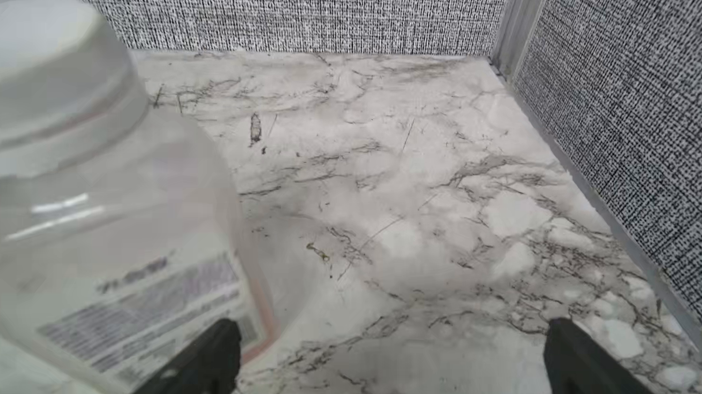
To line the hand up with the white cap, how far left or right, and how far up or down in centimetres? left: 7.0 / up: 7.0
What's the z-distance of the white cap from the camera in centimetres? 6.4
